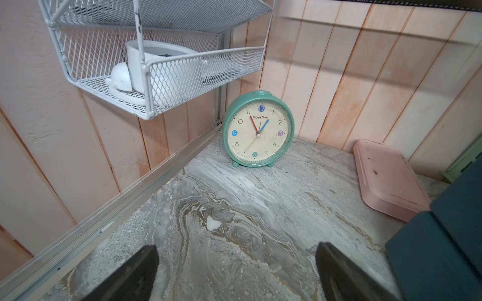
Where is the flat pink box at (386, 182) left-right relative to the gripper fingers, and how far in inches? Right 9.6 in
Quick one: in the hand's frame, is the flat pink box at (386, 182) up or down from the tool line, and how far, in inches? Down 3.0 in
